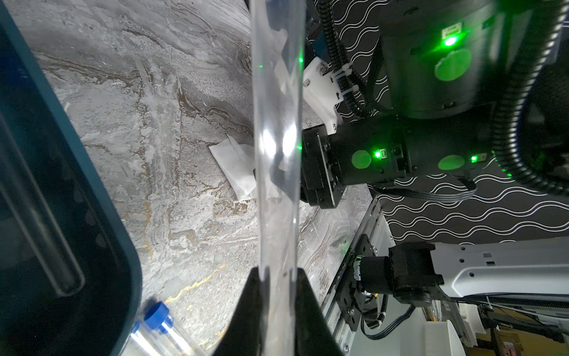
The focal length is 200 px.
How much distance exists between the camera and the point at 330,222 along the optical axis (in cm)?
40.7

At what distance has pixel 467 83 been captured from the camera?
0.116 m

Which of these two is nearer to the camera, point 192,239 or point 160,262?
point 160,262

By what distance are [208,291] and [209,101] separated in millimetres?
212

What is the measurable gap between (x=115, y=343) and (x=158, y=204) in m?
0.106

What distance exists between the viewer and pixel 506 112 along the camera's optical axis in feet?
0.373

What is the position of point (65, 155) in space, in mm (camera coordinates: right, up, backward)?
(-124, 7, -115)

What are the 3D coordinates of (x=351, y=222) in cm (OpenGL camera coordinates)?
(17.4, -12.2, -48.0)

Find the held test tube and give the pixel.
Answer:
(277, 123)

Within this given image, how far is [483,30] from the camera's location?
104 mm

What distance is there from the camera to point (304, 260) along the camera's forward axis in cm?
32.0

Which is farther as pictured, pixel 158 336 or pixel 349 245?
pixel 349 245

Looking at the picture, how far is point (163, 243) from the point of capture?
0.184m

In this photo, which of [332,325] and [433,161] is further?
[332,325]

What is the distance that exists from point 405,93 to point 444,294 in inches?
13.12

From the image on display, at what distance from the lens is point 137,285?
11.4 cm

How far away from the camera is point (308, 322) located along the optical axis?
64 millimetres

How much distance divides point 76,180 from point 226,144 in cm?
16.4
